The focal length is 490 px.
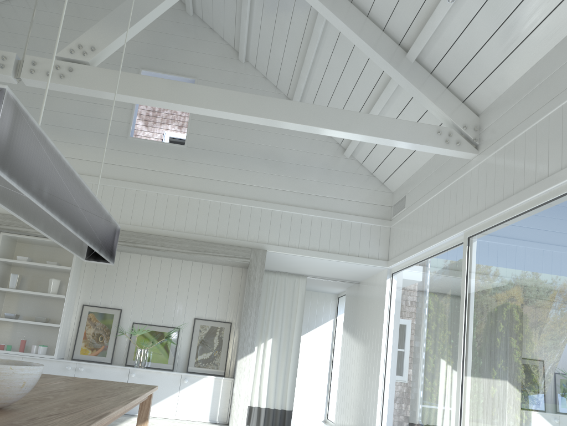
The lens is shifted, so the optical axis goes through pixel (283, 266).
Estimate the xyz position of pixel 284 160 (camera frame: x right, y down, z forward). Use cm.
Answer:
(2, -143, 660)

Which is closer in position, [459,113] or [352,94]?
[459,113]

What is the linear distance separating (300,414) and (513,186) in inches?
254

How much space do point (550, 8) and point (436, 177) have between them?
2138 mm

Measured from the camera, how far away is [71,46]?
4086 mm

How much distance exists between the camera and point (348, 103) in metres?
5.85

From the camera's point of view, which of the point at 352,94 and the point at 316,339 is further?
the point at 316,339

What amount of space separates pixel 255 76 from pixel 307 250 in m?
2.54

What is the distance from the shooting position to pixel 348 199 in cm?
662

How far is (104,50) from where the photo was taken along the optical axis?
13.6 feet

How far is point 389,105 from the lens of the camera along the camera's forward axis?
17.4 feet

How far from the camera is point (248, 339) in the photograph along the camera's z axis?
6063mm

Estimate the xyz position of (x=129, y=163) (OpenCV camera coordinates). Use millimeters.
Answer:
(-1990, -1328, 6320)

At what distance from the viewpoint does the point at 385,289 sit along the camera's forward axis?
6.53 meters

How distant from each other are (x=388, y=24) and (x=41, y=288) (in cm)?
520

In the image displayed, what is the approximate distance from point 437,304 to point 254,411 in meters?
3.52

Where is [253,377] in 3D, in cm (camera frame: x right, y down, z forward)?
(-46, 168, 740)

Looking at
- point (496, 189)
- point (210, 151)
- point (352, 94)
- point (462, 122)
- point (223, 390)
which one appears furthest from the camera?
point (210, 151)

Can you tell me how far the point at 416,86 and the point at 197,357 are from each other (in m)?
4.11

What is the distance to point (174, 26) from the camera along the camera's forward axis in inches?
265

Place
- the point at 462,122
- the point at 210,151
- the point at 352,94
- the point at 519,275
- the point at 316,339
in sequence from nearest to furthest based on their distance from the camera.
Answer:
the point at 519,275
the point at 462,122
the point at 352,94
the point at 210,151
the point at 316,339

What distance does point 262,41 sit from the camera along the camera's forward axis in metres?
6.12

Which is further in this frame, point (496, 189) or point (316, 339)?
point (316, 339)
